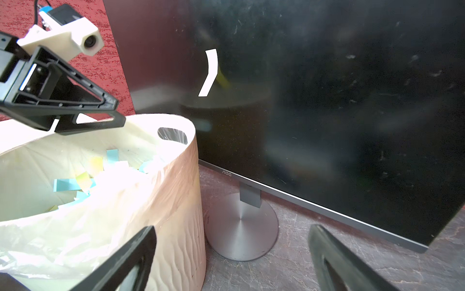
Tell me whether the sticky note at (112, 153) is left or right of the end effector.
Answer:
Left
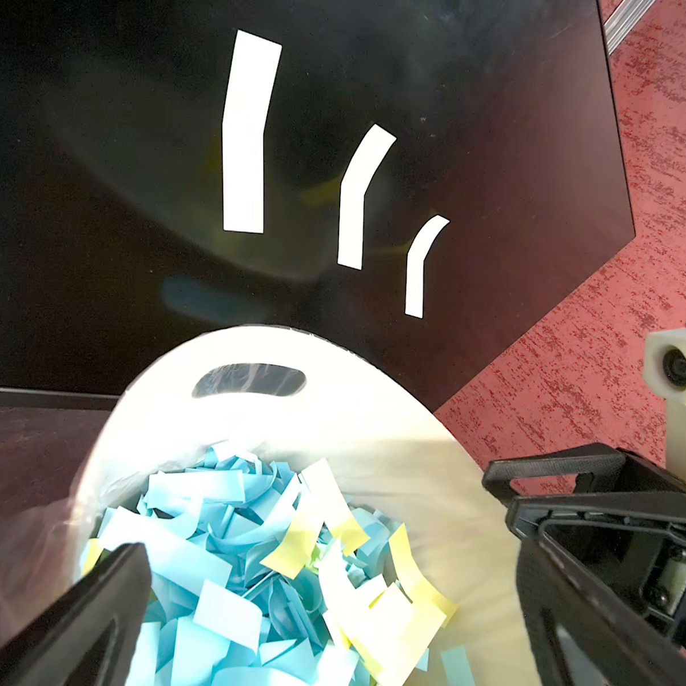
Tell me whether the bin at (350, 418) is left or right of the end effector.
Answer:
Right
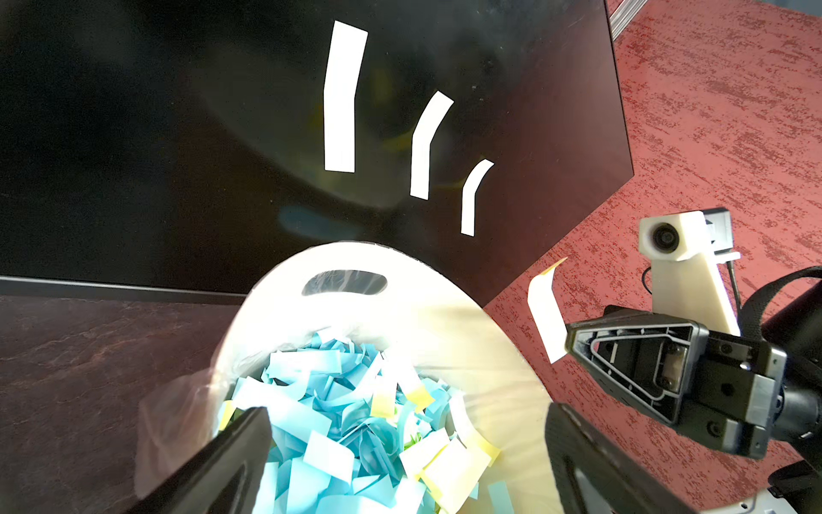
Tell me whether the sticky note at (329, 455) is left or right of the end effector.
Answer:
Left
